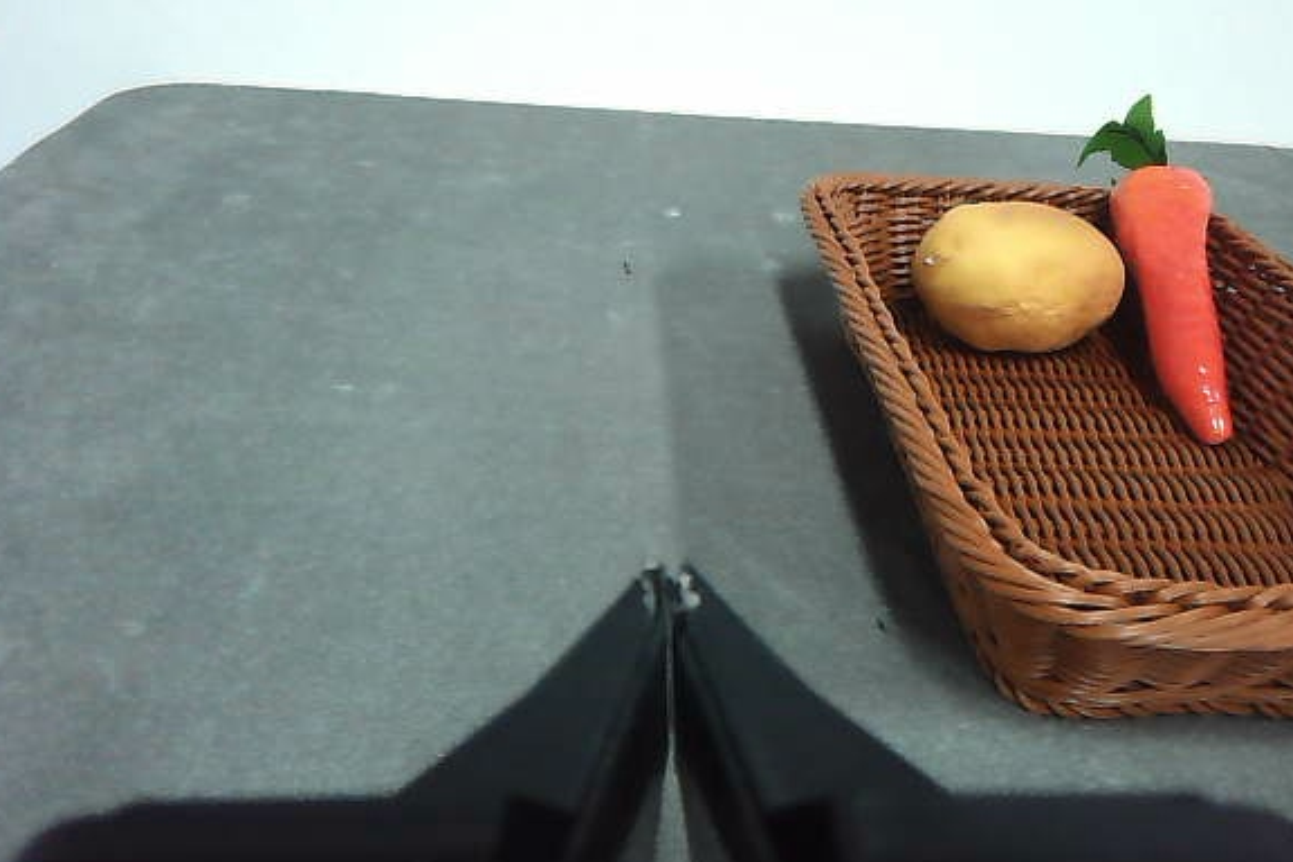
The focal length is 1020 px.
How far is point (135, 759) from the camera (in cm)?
24.7
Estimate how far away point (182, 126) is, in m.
0.647
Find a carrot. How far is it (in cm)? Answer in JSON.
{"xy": [1159, 200], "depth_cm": 43.8}
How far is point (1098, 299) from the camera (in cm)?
41.5
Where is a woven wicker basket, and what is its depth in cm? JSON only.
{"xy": [1080, 492], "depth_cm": 35.6}
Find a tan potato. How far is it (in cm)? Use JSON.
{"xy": [1009, 274], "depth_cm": 39.8}
